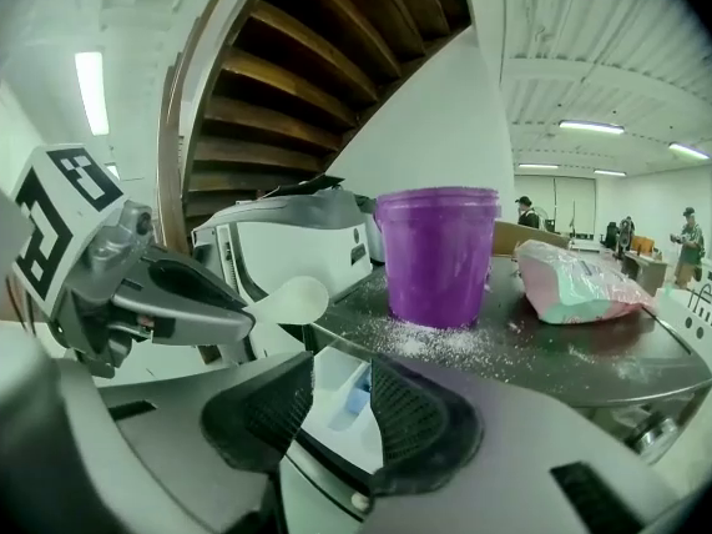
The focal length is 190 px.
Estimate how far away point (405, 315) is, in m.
0.244
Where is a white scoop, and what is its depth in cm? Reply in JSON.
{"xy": [299, 300], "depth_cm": 16.7}
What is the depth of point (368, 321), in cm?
25.3
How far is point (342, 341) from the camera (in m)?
0.223
